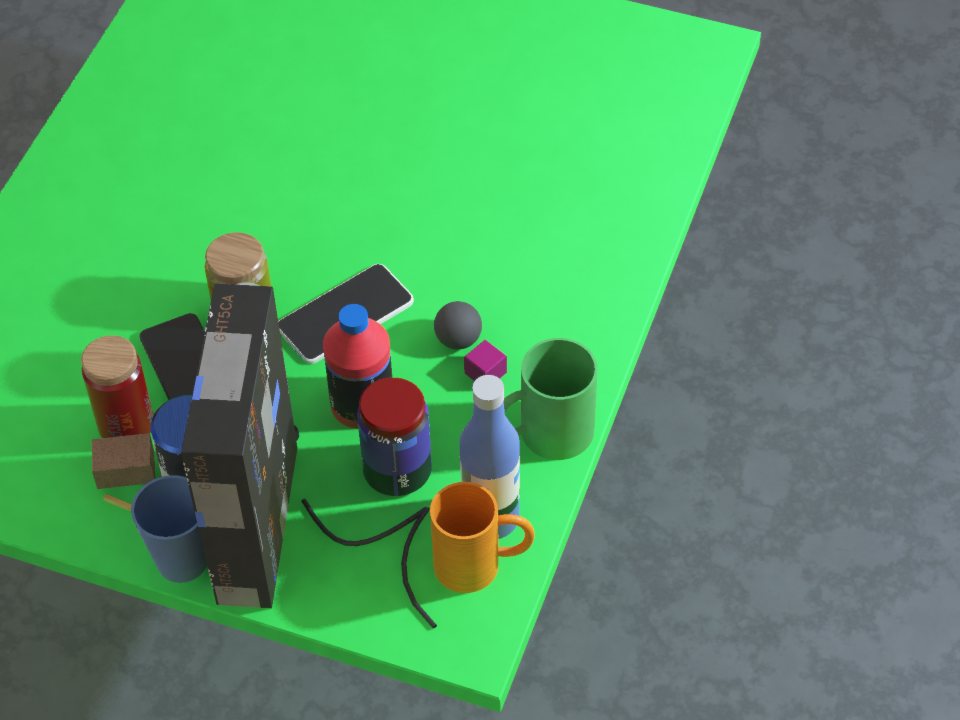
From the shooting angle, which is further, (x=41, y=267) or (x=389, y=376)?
(x=41, y=267)

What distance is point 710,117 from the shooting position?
251.3 centimetres

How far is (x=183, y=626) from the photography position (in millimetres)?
2870

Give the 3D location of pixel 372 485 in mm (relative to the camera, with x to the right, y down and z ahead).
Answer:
(-114, 133, 2191)

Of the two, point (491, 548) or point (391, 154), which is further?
point (391, 154)

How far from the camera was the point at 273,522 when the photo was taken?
209.5 cm

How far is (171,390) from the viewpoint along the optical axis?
2272mm

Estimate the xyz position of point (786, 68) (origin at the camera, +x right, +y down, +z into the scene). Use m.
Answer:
(0.515, -0.490, 3.488)

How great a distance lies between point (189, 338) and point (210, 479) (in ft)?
1.363

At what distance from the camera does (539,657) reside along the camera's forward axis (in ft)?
9.297

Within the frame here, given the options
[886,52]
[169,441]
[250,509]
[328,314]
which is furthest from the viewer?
[886,52]

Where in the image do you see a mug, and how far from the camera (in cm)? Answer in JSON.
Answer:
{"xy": [557, 416], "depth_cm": 215.5}

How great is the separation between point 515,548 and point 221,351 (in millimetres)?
378

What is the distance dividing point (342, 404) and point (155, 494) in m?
0.234

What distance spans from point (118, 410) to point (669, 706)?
971mm

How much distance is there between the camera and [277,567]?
2.138 metres

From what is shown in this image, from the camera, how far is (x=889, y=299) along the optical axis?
10.474 ft

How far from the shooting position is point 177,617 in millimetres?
2879
